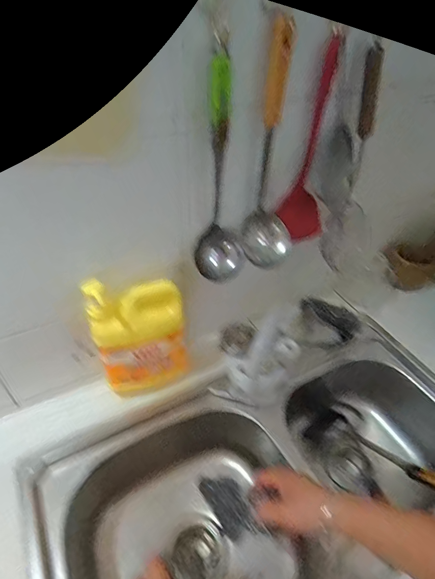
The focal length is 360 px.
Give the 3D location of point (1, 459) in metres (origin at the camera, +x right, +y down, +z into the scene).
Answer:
(-0.341, 0.268, 0.575)

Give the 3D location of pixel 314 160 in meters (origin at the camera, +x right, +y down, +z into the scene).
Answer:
(0.163, -0.216, 0.611)

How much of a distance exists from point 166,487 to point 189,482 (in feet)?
0.15

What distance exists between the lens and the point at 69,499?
0.56m

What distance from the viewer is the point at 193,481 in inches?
28.61

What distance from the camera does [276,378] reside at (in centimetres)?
68.9

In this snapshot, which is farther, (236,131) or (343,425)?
(343,425)

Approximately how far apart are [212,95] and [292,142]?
202 mm

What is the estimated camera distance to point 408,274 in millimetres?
932

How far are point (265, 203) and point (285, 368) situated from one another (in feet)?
1.02

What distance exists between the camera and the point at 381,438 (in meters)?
0.77

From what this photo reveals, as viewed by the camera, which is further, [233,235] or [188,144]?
[233,235]

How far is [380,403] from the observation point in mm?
781

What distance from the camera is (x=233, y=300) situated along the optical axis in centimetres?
78.7

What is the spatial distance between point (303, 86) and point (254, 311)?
0.43 m

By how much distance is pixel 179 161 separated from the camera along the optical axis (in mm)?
510

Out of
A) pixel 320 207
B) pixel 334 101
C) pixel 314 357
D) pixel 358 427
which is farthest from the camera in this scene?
pixel 314 357

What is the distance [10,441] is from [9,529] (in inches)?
5.07

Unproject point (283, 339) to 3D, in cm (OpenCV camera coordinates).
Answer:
(12.4, 9.4, 68.3)

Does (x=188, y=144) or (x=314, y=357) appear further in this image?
(x=314, y=357)

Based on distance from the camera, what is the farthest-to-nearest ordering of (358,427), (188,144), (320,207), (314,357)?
(314,357), (358,427), (320,207), (188,144)

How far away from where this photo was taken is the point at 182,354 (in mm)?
701

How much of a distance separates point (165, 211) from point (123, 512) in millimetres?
554
